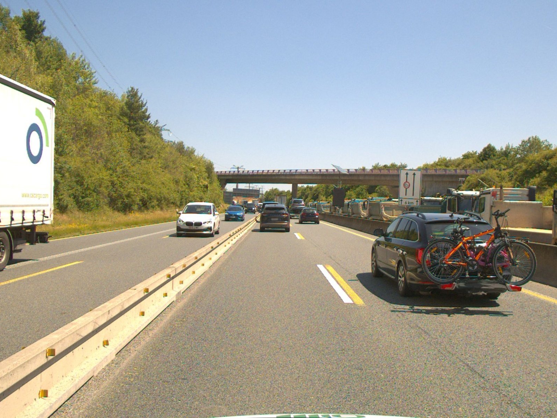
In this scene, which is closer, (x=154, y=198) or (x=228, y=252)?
(x=228, y=252)

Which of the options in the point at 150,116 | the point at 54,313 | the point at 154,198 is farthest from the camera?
the point at 150,116

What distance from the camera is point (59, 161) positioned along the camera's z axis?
15.3 m

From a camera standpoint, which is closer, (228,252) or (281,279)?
(281,279)

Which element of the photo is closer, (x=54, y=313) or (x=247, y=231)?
(x=54, y=313)

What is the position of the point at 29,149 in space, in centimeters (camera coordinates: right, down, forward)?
(-589, -134, 1342)

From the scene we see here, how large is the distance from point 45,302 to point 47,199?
659 cm

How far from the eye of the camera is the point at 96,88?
62130 millimetres

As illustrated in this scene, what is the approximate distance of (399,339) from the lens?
21.6 feet

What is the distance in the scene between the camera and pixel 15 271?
12.4 m

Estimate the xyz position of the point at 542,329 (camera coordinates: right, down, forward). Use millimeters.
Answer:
(3412, 1482, 7188)

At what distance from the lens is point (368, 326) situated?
725 cm

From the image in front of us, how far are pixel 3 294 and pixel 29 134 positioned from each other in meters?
5.27

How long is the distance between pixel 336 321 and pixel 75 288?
201 inches

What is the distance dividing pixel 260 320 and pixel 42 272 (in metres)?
6.81

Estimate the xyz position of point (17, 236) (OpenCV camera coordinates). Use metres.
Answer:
(-5.95, 0.60, 12.94)

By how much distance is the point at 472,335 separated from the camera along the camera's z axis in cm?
756

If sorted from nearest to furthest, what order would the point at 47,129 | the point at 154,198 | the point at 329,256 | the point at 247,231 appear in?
the point at 47,129, the point at 329,256, the point at 247,231, the point at 154,198

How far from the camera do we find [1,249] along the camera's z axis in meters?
12.4

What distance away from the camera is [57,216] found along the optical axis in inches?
601

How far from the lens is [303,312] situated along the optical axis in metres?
8.27

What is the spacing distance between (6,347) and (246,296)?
420 cm

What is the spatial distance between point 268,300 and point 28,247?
7.33 m
